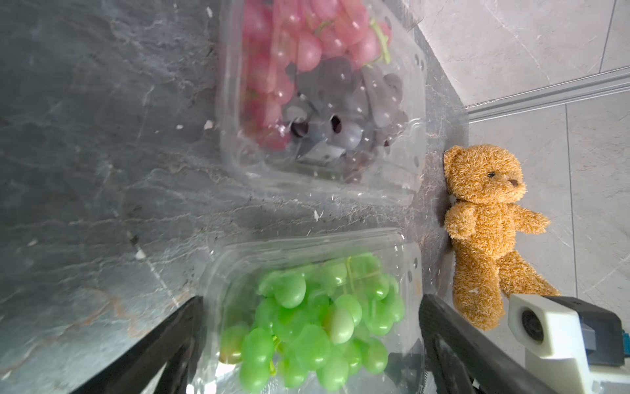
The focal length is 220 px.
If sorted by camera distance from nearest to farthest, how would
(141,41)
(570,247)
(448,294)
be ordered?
(141,41)
(448,294)
(570,247)

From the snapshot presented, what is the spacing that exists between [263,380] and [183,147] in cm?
12.7

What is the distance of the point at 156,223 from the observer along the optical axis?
120 millimetres

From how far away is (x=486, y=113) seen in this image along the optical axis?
0.59 metres

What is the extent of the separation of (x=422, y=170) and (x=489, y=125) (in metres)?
0.41

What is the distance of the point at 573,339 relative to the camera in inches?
6.10

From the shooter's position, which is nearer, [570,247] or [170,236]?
[170,236]

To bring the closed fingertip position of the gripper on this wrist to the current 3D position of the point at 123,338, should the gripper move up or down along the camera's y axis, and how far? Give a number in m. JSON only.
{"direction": "down", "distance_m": 0.020}

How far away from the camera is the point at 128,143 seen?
113 mm

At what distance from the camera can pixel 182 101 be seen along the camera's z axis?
0.428ft

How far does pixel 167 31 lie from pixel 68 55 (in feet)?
0.15

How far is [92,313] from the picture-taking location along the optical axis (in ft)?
0.34

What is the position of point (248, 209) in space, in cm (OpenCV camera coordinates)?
(-4.7, 1.4, 15.7)

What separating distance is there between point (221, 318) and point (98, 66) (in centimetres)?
14.2

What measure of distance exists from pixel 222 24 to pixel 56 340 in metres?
0.18

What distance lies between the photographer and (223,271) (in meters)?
0.14

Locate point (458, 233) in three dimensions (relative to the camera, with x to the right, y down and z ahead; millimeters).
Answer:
(247, 73, 376)

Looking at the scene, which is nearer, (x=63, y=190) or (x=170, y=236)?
(x=63, y=190)

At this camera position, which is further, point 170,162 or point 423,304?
point 170,162

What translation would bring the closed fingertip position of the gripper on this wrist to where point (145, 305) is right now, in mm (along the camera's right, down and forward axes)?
(-89, 7, 21)

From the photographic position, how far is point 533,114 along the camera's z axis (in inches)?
21.18

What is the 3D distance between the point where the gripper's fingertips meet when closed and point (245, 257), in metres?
0.08

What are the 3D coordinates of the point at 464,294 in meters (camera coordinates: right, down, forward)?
(0.247, 0.163, 0.361)

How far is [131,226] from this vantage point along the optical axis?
11.3cm

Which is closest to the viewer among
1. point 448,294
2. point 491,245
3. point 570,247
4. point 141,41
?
point 141,41

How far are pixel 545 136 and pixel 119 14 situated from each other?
2.495 feet

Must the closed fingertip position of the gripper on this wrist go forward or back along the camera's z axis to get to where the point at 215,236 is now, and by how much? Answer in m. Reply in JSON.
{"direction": "forward", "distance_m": 0.045}
